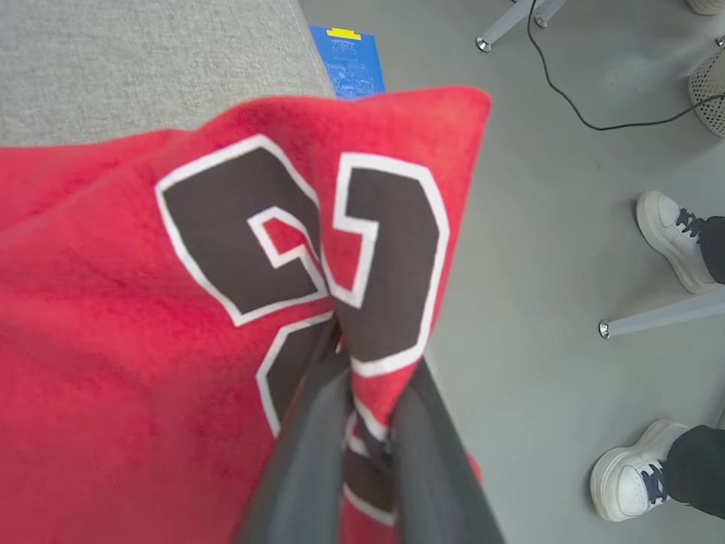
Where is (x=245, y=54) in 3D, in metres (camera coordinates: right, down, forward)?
(-0.066, -0.123, 0.205)

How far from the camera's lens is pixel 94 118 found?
15.7cm

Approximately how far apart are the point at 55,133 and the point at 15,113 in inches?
0.65

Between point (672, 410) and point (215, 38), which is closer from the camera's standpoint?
point (215, 38)

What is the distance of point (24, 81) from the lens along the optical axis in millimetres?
147

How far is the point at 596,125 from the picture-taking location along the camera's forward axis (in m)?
0.96

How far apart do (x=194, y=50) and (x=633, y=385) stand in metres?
1.02

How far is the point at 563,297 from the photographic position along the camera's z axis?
2.666ft

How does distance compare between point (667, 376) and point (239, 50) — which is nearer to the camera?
point (239, 50)

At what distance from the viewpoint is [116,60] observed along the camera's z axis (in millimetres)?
167

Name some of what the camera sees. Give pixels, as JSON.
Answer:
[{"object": "floor", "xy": [551, 227]}, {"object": "black numerals", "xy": [294, 250]}]

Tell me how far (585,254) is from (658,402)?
40.3 centimetres

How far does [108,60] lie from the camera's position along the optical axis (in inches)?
6.52

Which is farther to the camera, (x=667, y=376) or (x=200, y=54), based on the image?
(x=667, y=376)

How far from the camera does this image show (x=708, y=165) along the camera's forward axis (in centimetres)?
107.0

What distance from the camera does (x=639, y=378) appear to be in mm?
836

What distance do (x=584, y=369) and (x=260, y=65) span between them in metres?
0.86

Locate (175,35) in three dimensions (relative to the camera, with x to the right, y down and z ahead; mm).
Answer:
(-97, -123, 185)
